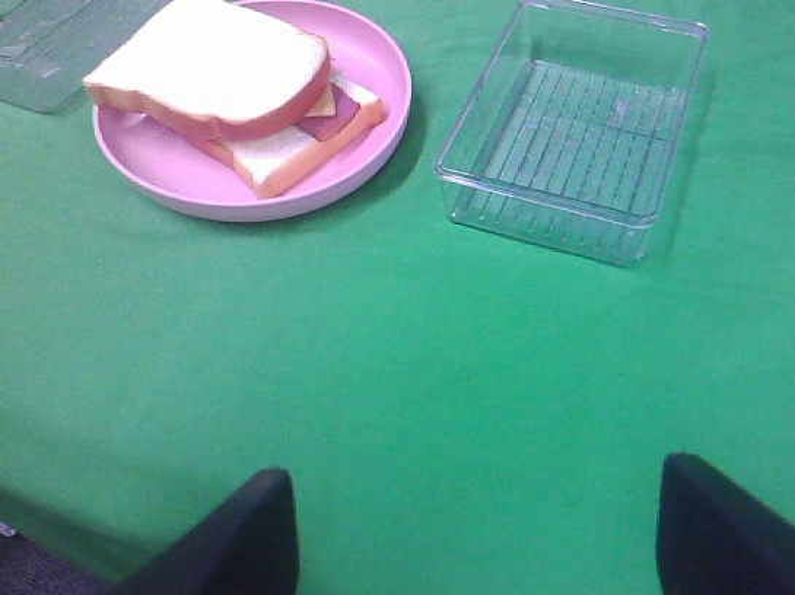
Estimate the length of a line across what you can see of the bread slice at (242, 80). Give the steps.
Physical span ≈ 13.0 cm
Edges: (128, 39), (312, 106)
Apparent span = √((312 − 128)² + (106 − 39)²) = 196 px
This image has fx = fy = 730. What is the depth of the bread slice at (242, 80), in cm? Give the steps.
Distance = focal length × physical span ÷ apparent span = 730 × 13.0 ÷ 196 = 48.4 cm
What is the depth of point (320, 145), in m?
0.472
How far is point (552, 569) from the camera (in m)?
0.339
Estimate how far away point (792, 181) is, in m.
0.477
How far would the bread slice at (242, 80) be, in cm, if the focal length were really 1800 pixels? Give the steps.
Distance = focal length × physical span ÷ apparent span = 1800 × 13.0 ÷ 196 = 119.4 cm
